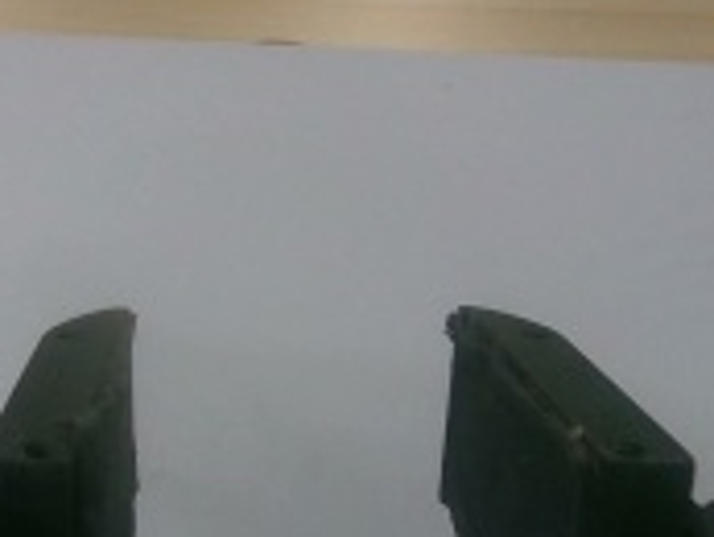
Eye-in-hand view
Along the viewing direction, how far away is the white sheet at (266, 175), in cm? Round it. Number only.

33

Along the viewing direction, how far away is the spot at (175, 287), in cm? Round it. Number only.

29

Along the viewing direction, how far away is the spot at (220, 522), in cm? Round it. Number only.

23

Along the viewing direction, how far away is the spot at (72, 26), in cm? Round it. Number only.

44

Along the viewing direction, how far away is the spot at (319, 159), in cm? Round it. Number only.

34

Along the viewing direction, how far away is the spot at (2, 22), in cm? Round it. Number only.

44

